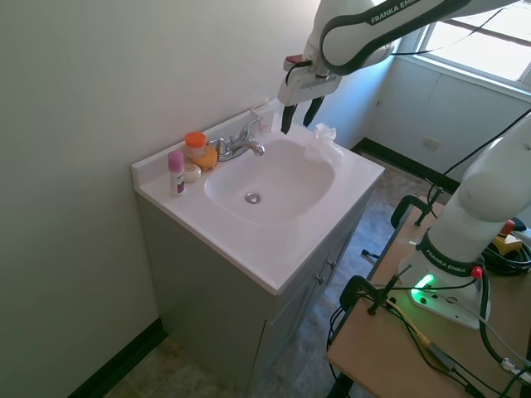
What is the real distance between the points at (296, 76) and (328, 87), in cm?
14.4
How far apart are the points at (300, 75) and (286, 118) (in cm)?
13.3
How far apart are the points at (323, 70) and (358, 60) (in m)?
0.156
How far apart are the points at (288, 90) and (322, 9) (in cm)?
17.3
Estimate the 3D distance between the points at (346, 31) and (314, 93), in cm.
23.4
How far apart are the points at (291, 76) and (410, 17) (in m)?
0.269
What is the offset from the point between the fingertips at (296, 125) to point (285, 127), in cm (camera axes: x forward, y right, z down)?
-3.7, -3.2, 1.3
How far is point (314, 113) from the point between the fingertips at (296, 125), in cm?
5.7
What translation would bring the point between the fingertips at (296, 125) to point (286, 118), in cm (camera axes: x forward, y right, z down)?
-5.8, -3.1, -0.6
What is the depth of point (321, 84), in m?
0.805
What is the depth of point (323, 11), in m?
0.670
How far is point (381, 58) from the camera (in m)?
0.663
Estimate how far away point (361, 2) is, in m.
0.641
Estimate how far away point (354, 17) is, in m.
0.570
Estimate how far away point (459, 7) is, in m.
0.498
